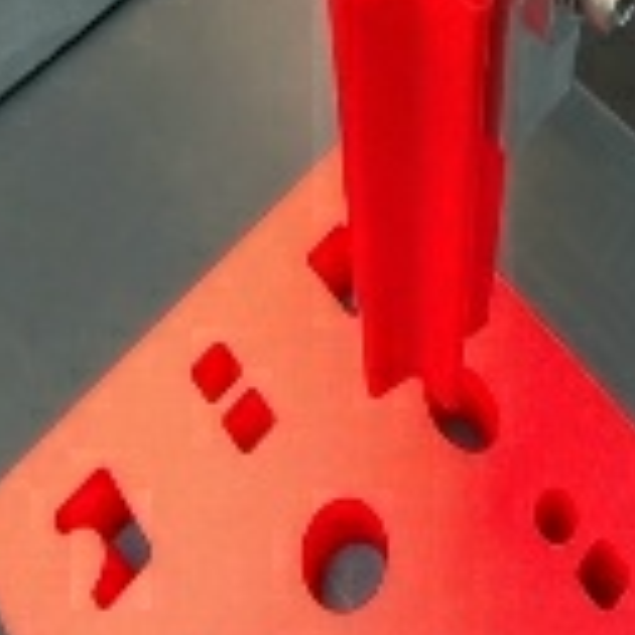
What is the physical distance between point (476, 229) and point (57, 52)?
43.3 centimetres

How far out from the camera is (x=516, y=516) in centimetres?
32.6

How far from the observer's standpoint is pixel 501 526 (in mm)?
326

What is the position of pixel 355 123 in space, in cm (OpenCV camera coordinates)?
(0.6, -2.4, 13.0)

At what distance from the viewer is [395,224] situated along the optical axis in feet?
0.488

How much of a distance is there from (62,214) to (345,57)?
1.243 feet

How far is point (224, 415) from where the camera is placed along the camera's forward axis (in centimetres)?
36.0

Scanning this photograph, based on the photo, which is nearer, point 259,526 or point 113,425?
point 259,526

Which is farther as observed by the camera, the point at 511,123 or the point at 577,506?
the point at 577,506

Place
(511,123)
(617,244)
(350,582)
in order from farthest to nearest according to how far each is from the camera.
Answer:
(617,244) → (350,582) → (511,123)

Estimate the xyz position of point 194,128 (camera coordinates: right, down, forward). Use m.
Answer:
(-0.074, -0.087, 0.483)

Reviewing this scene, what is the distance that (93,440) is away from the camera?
1.198ft

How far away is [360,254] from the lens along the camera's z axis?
0.154m

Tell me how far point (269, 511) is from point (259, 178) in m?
0.173

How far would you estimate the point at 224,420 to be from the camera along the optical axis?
1.182 feet

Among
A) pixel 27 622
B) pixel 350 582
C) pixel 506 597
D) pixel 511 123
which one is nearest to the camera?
pixel 511 123

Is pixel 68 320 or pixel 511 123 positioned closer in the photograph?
pixel 511 123

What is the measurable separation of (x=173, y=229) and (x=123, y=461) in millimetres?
130

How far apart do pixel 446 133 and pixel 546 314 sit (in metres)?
0.301

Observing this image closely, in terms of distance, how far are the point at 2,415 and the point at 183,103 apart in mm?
168

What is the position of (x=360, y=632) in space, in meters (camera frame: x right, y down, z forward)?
(0.018, 0.092, 0.320)

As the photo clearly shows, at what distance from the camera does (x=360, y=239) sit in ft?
0.495

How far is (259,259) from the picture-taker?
0.387m
